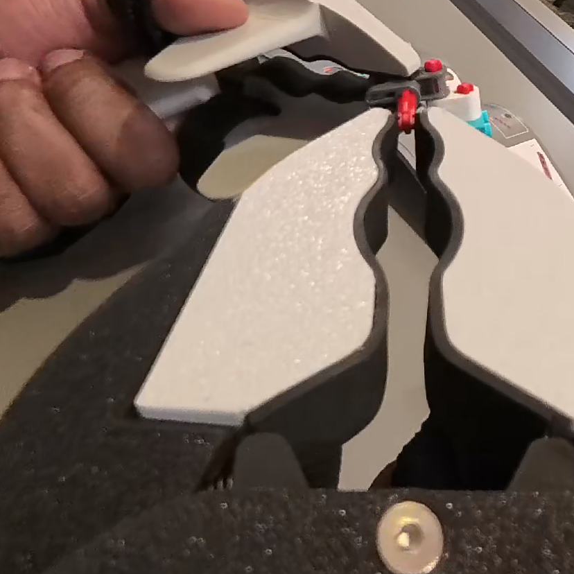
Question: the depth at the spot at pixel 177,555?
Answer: 0.06 meters.

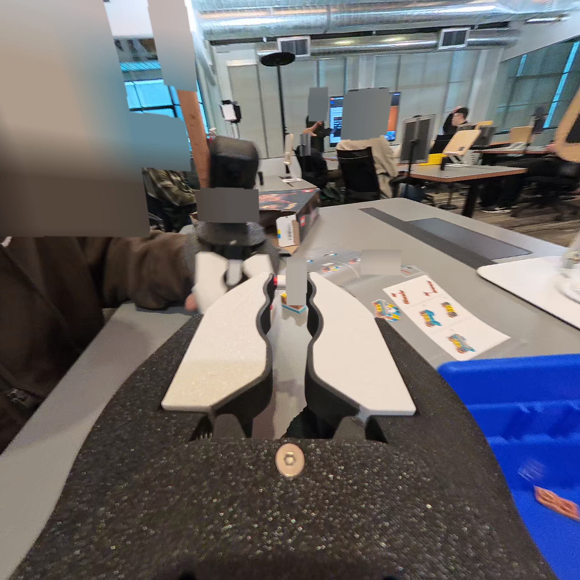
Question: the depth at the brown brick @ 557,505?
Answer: 0.14 meters.

